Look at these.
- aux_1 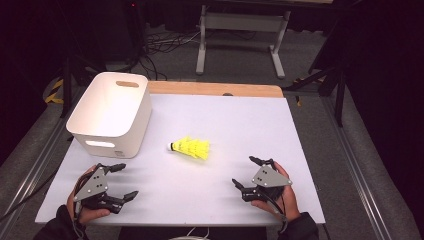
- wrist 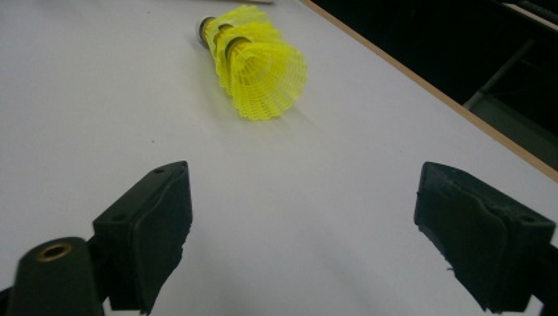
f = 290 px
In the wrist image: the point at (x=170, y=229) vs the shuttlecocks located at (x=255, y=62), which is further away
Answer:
shuttlecocks located at (x=255, y=62)
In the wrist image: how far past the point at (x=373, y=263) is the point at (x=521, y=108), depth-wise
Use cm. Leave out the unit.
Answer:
117.5
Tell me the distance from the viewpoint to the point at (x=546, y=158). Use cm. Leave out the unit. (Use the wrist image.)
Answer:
134.0
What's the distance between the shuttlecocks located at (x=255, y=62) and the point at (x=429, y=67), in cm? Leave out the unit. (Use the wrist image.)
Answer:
155.9
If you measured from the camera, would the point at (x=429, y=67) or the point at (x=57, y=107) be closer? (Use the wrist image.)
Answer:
point at (x=57, y=107)
